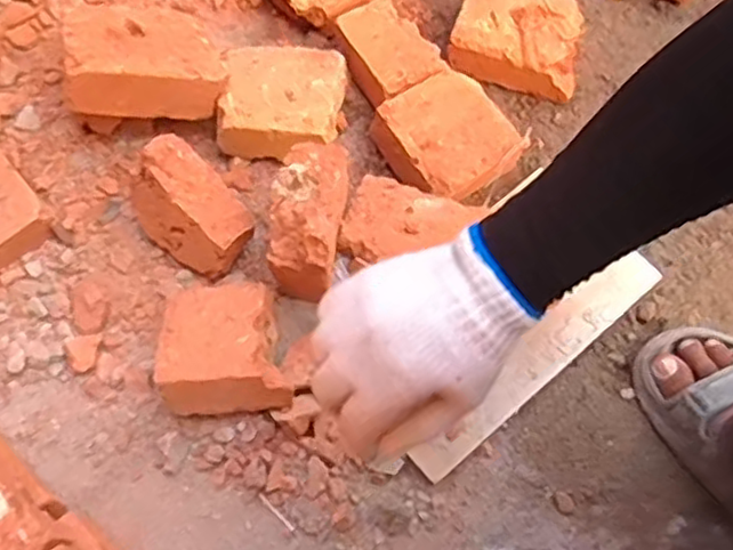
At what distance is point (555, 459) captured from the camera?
2.086ft

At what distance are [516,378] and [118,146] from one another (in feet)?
1.444

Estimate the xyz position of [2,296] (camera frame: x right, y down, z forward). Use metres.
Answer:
(-0.321, 0.019, 0.664)

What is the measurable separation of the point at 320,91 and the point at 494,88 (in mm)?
194

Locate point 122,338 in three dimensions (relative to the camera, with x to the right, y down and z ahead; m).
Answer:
(-0.215, 0.056, 0.664)

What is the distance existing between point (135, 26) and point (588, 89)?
45.7cm

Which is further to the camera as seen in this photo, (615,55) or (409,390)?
(615,55)

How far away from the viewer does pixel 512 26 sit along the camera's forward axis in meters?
0.747

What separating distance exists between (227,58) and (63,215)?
0.211m

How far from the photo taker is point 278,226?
1.967 feet

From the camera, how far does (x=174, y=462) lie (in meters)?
0.615

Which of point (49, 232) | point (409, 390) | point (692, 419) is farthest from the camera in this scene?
point (49, 232)

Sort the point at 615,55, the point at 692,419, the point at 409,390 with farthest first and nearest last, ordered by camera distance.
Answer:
the point at 615,55, the point at 692,419, the point at 409,390

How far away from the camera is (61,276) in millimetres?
676

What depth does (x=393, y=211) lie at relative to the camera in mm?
662

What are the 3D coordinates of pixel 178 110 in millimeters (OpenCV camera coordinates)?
(-173, -152, 693)

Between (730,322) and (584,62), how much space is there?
0.308 m

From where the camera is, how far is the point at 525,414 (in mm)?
648

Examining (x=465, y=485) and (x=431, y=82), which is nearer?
(x=465, y=485)

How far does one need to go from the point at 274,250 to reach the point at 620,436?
33.3 centimetres

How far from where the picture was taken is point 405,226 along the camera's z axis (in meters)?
0.657

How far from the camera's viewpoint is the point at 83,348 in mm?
645

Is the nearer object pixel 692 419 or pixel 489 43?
pixel 692 419
